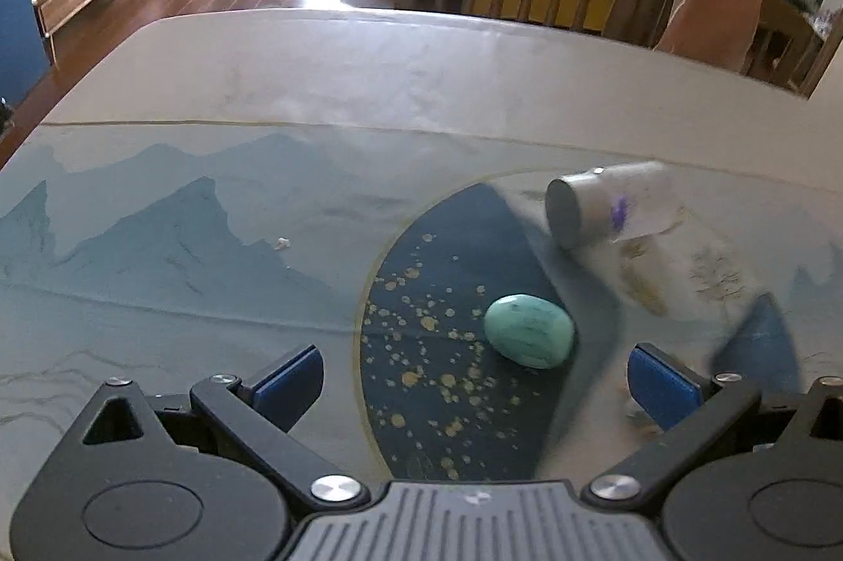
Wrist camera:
- the teal egg-shaped stone aperture needed: 41 mm
- measured depth of the teal egg-shaped stone: 198 mm
- point-to-point distance the teal egg-shaped stone at (530, 331)–the table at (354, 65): 253 mm
- depth reading for the table: 344 mm
